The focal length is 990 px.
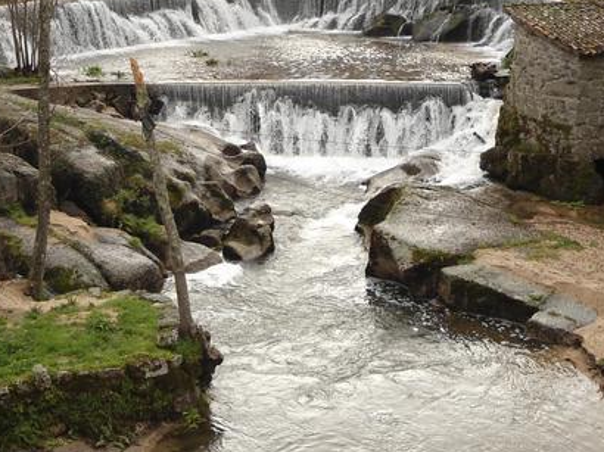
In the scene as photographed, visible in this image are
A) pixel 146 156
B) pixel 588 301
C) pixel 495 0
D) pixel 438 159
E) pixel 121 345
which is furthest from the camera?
pixel 495 0

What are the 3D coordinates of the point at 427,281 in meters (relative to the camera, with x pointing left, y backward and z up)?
(-1.97, -15.65, -0.86)

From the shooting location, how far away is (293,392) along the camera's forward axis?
41.5ft

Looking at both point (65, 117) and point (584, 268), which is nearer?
point (584, 268)

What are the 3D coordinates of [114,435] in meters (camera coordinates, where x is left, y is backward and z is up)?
(2.00, -10.72, -2.20)

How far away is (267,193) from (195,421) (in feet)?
33.6

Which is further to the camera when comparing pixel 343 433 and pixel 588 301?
pixel 588 301

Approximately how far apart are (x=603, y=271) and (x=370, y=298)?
361 cm

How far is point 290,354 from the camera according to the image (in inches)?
542

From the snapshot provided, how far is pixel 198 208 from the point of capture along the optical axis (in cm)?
1800

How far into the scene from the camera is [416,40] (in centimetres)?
3463

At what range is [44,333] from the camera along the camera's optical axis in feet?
37.5

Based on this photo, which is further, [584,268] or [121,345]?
[584,268]

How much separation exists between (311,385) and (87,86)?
45.4 ft

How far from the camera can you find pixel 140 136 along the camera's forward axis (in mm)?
18885

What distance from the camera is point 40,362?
10.7 m

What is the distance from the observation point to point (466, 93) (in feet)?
77.0

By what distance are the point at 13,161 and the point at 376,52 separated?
19.1 m

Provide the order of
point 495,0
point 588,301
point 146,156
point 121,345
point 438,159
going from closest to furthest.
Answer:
point 121,345, point 588,301, point 146,156, point 438,159, point 495,0

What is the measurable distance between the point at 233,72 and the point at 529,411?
19.1m

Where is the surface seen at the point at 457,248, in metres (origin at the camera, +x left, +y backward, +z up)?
(-2.51, -16.11, -0.34)

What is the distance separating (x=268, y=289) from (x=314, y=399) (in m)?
3.80

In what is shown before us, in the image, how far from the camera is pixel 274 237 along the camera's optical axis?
1835 centimetres
